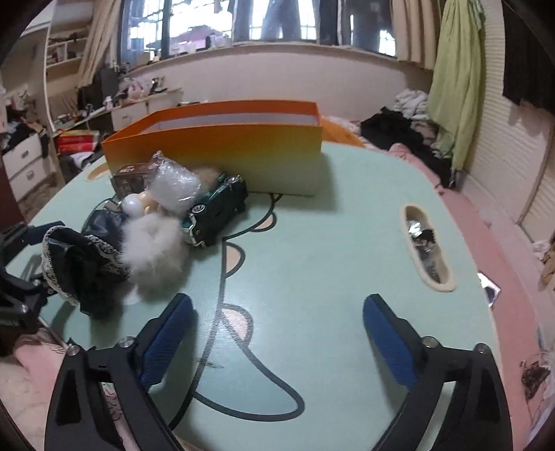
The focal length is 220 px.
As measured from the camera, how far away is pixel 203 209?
14.1 cm

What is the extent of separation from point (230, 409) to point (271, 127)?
0.19 metres

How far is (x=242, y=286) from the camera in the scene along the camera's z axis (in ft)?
0.43

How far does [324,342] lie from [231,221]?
0.387 feet

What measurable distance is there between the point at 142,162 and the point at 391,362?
0.841ft

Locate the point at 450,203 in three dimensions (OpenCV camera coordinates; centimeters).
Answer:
(70.5, -10.2, 68.3)

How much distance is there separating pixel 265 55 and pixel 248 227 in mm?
1470

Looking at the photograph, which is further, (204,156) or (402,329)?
(204,156)

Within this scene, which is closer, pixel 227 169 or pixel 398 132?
pixel 227 169

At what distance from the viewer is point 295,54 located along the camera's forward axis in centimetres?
108.4

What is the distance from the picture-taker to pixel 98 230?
10.7 cm

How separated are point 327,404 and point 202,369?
0.06m

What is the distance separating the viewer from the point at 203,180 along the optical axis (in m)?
0.17

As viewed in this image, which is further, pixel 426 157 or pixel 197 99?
pixel 197 99

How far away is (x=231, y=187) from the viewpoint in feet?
0.54

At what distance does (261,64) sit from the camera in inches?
45.69

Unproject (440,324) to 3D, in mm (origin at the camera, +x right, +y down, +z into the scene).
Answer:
(107, 63, 102)

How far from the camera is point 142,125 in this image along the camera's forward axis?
0.799 feet

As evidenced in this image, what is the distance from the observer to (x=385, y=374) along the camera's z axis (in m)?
0.08

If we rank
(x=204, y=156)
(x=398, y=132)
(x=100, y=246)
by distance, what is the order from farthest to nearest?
1. (x=398, y=132)
2. (x=204, y=156)
3. (x=100, y=246)

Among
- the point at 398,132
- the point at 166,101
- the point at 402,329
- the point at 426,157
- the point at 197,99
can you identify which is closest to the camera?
the point at 402,329

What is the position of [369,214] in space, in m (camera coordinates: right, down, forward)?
(0.085, -0.011, 0.190)

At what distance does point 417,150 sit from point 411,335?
1.08m
